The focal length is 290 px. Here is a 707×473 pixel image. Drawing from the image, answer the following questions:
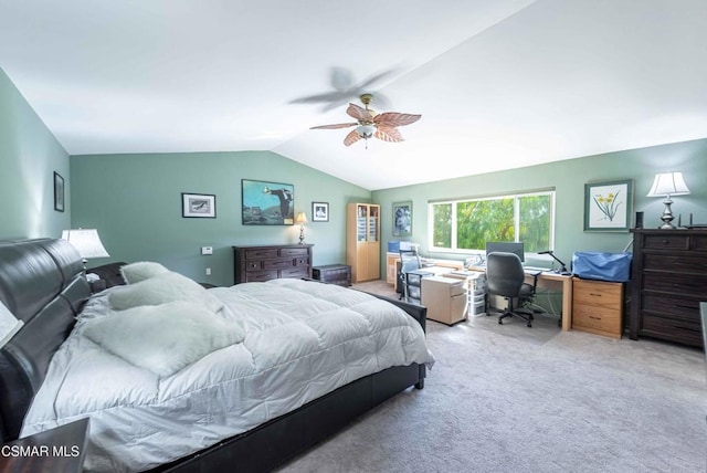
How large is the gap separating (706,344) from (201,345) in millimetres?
1971

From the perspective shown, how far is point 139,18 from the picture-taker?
1.44 meters

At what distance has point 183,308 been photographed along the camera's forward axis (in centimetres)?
155

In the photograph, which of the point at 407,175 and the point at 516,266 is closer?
the point at 516,266

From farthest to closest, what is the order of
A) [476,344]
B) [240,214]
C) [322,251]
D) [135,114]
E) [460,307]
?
1. [322,251]
2. [240,214]
3. [460,307]
4. [476,344]
5. [135,114]

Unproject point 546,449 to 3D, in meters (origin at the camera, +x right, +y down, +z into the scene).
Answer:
(1.12, 1.23, 1.70)

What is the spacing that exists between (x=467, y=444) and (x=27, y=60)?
3376 millimetres

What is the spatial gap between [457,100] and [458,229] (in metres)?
2.90

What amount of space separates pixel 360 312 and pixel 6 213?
2.40m

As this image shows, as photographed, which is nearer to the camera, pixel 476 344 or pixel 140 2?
pixel 140 2

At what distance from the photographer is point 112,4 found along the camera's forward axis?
52.2 inches

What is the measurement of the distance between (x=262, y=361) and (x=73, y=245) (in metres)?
2.20

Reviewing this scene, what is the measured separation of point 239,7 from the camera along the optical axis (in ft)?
4.93

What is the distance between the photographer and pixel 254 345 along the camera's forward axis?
154 centimetres

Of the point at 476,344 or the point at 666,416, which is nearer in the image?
the point at 666,416

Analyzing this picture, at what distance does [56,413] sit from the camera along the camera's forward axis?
3.46 feet

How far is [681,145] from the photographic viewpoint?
3307mm

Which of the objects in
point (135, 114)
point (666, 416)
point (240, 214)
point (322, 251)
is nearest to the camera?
point (666, 416)

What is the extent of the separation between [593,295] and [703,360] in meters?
0.97

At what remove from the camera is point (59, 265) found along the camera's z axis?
1.82m

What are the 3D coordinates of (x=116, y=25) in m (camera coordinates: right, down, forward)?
(-1.19, -1.06, 1.48)

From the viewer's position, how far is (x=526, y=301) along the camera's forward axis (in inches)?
175

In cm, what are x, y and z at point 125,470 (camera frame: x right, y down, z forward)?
(-86, 89, 112)
